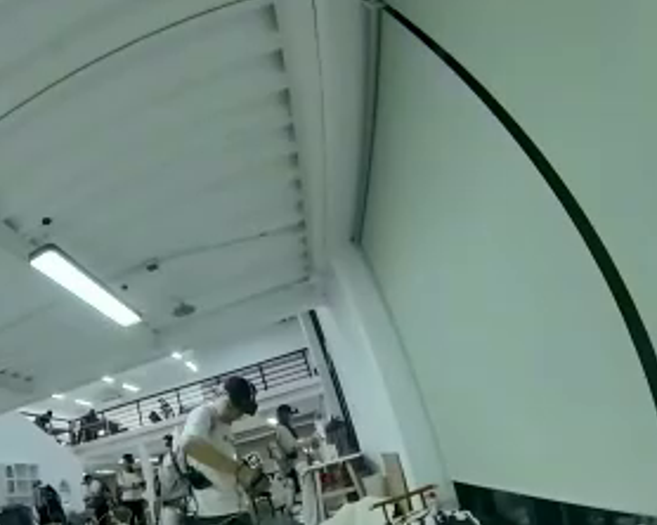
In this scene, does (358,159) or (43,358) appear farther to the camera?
(43,358)

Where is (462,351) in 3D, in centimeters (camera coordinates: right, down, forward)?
(63.5, 38.2, 167.5)

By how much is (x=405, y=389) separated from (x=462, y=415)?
629mm

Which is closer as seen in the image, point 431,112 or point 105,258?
point 431,112

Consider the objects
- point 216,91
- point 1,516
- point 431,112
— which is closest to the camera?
point 431,112

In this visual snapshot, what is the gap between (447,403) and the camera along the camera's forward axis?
6.345ft

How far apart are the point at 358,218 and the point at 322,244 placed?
1.344 feet

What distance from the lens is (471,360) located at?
5.236ft

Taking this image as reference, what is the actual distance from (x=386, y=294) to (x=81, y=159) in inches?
82.59

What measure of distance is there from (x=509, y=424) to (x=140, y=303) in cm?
303.7

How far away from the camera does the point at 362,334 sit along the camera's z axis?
2640mm

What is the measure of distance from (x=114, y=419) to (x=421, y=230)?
4.021 metres

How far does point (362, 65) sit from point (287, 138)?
0.727 metres

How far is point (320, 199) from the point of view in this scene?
2526 millimetres

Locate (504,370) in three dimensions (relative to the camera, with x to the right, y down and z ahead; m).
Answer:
(0.691, 0.370, 1.343)

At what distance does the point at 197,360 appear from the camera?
13.589 ft

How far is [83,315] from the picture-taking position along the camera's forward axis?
280.6 centimetres

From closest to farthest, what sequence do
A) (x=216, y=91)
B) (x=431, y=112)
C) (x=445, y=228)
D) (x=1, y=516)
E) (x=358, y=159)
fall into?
(x=431, y=112) < (x=445, y=228) < (x=216, y=91) < (x=358, y=159) < (x=1, y=516)

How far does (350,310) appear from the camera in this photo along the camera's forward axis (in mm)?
2786

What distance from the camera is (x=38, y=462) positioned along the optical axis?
313.6 cm

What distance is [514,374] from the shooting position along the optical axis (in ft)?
4.219

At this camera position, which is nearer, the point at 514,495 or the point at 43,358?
the point at 514,495

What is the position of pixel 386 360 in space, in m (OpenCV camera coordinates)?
(0.419, 0.656, 2.480)
